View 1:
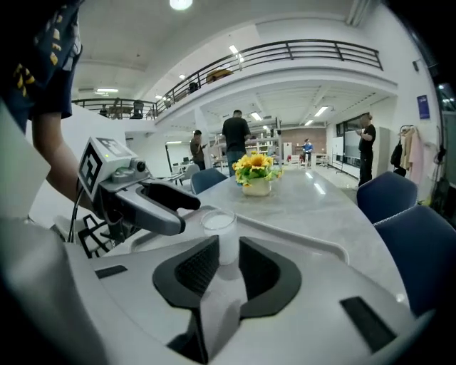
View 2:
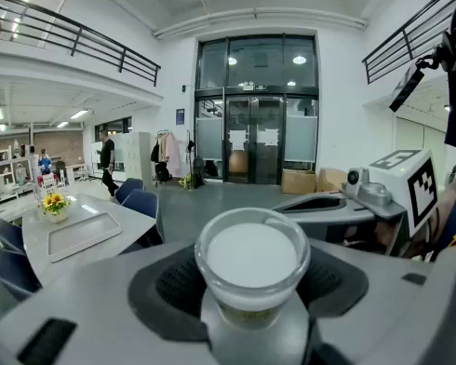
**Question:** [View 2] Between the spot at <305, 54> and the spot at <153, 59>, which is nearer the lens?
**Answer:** The spot at <305, 54>.

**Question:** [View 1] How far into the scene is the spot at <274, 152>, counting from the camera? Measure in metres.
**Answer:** Around 2.62 m.

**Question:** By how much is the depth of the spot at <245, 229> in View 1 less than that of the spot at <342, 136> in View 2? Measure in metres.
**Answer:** 2.47 m.

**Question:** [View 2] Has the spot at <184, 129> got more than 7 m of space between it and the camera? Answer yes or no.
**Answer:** No.

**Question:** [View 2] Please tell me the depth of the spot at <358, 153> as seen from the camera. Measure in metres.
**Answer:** Around 2.66 m.

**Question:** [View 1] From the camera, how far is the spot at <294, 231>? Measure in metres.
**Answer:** Around 0.22 m.

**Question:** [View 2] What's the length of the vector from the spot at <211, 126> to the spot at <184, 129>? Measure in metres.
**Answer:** Around 0.77 m.

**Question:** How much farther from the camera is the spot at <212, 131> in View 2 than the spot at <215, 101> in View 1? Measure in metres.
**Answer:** 1.48 m.

